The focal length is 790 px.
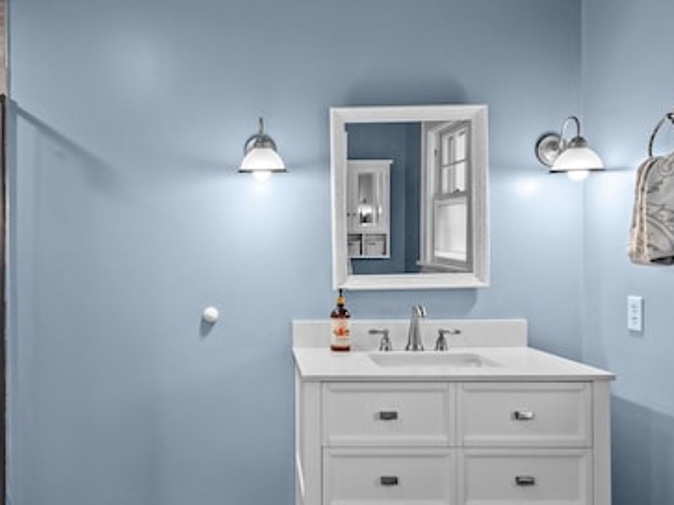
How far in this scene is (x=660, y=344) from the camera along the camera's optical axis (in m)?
2.57

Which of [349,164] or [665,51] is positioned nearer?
[665,51]

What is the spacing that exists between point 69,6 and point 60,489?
1847 mm

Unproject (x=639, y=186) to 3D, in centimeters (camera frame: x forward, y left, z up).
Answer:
(244, -87, 19)

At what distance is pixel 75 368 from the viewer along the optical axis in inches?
116

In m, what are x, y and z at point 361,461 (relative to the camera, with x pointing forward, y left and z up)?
(2.33, -0.07, -0.62)

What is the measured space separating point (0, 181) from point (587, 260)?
2.23m

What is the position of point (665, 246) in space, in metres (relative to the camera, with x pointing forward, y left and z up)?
(2.33, -0.90, 0.01)

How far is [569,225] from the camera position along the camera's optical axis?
316 centimetres

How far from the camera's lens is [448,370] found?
2384 mm

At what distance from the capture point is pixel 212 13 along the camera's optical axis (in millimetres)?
3052

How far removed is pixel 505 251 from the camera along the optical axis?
314 cm

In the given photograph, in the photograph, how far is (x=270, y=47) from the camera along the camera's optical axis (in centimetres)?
307

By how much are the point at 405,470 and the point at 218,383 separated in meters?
0.95

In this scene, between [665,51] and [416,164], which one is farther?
[416,164]

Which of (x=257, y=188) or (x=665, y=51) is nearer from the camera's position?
(x=665, y=51)

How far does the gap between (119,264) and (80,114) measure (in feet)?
1.94

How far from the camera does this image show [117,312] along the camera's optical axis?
297 cm

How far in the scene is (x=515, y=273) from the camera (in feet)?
10.3

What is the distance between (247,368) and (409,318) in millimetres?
651

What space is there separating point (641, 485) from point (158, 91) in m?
2.19
